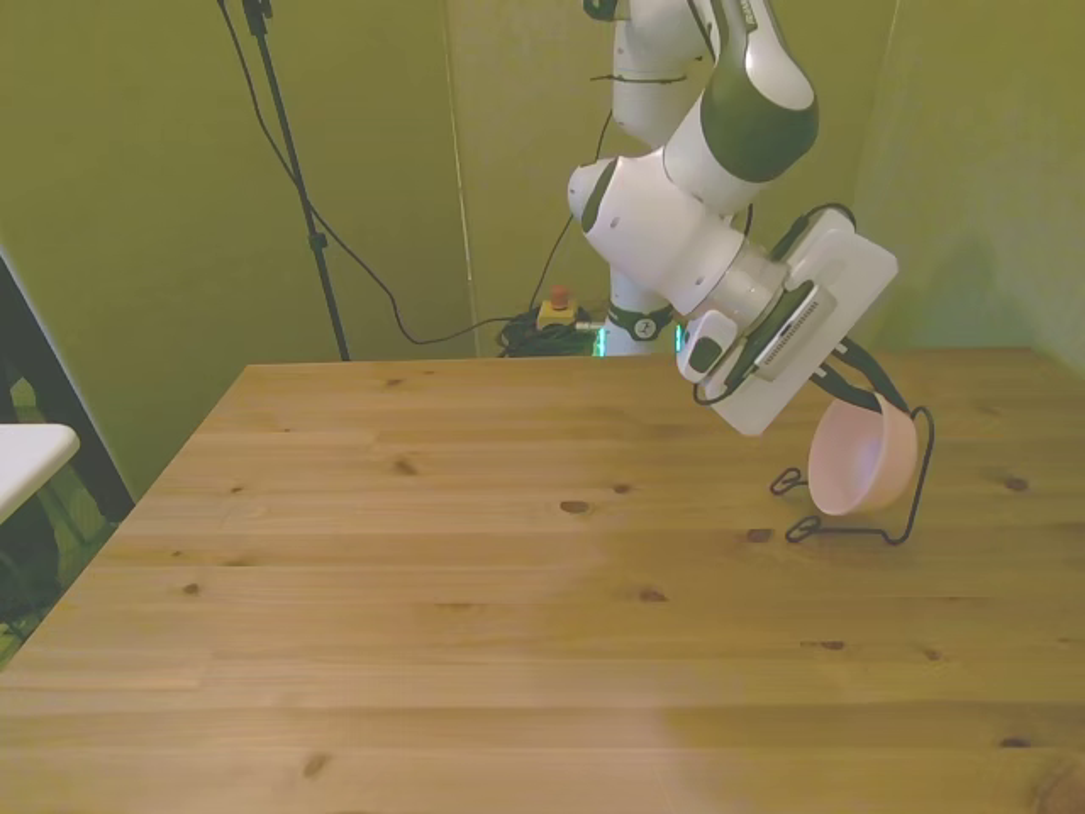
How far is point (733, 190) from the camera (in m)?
0.57
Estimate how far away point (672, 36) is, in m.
0.68
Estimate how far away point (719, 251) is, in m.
0.56
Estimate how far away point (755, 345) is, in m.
0.60
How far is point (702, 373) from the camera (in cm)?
59.5
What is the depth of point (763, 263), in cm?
56.5
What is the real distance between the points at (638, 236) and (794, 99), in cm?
15.4
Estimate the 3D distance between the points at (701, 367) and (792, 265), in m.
0.12
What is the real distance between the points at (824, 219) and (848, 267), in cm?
4.5
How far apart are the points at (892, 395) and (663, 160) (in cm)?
29.6
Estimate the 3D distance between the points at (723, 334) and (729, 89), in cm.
19.3
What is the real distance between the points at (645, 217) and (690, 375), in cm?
14.3
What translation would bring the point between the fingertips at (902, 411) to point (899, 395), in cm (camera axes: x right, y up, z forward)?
-1.1, 1.4, -1.5
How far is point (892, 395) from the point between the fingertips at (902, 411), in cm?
2.6
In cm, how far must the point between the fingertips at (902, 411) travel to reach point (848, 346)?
8.6
